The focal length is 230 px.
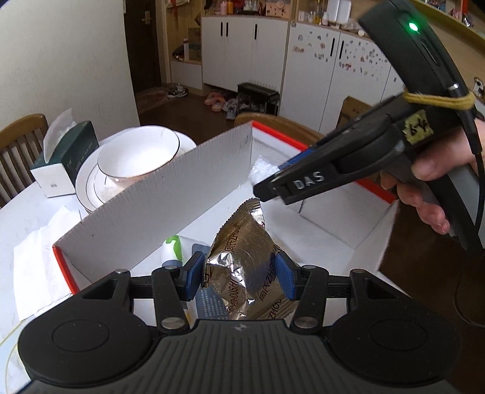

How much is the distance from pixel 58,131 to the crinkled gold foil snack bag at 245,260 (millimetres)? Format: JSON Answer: {"estimate_mm": 414}
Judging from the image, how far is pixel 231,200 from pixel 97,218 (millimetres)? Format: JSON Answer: {"estimate_mm": 197}
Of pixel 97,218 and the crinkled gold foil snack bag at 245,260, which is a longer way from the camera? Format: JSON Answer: {"estimate": "pixel 97,218"}
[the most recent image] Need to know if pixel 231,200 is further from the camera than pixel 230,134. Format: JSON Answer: {"estimate": true}
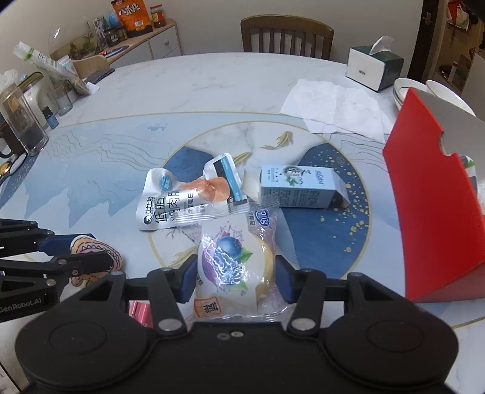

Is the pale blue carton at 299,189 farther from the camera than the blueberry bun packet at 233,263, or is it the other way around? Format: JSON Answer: {"estimate": "pale blue carton"}
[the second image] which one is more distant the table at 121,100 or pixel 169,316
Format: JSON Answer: {"estimate": "table at 121,100"}
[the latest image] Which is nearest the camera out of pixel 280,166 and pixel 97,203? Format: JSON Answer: {"estimate": "pixel 280,166"}
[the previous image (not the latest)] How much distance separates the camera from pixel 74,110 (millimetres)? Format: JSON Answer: {"estimate_mm": 805}
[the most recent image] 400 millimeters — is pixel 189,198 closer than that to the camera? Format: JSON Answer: {"estimate": true}
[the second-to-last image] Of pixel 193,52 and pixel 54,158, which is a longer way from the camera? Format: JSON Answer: {"estimate": "pixel 193,52"}
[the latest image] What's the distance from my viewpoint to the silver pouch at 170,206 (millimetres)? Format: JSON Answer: {"estimate_mm": 218}
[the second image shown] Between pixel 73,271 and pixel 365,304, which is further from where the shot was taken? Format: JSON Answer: {"estimate": "pixel 73,271"}
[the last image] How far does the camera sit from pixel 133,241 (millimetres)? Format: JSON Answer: {"estimate_mm": 213}
